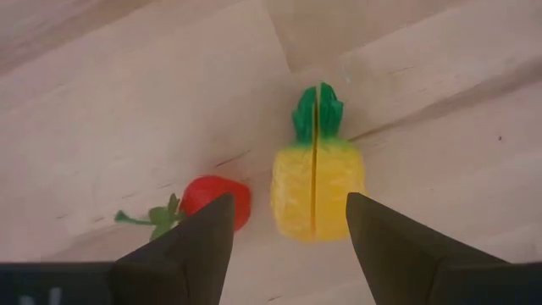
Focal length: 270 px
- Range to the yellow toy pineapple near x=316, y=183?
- Close to 0.126 m.
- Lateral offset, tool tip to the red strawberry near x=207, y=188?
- For the red strawberry near x=207, y=188: 0.043 m to the left.
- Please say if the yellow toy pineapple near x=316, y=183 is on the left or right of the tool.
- right
